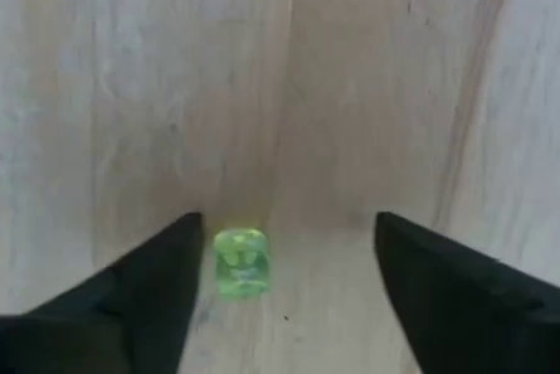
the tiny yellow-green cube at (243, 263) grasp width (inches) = 0.6
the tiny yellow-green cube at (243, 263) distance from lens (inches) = 4.3
